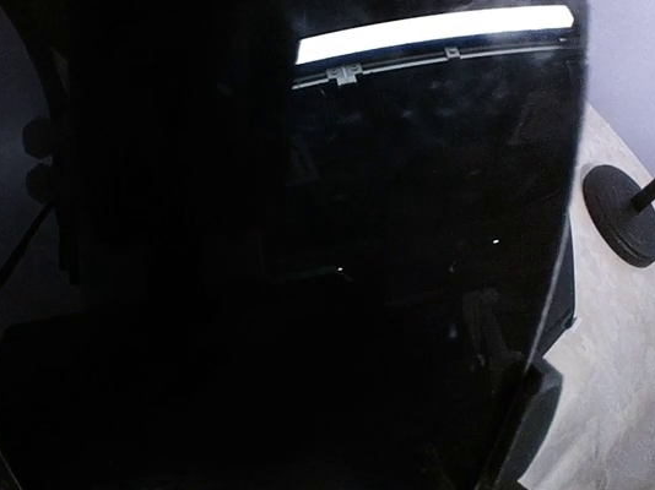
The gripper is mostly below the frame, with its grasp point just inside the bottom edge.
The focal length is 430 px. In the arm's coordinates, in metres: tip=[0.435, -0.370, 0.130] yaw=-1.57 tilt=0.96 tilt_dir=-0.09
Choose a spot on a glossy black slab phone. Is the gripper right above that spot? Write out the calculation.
Glossy black slab phone: at (242, 277)
Going straight down, the gripper lands at: (272, 479)
Offset right in the image ≈ -0.012 m
Offset up in the image ≈ 0.020 m
Image right, in the arm's axes = (cos(yaw), sin(yaw)) = (cos(-1.57), sin(-1.57)) = (0.001, -1.000)
Image up, in the arm's axes = (-sin(yaw), cos(yaw)) = (1.000, 0.001)
Move = offset right × image right + offset up × image up = -0.012 × (0.001, -1.000) + 0.020 × (1.000, 0.001) = (0.020, 0.012) m
Target = tip + move = (0.435, -0.370) + (0.020, 0.012) = (0.455, -0.358) m
Length of the move = √(0.020² + 0.012²) = 0.023 m
Lined up (within 0.02 m)? 0.023 ≥ 0.02, so no
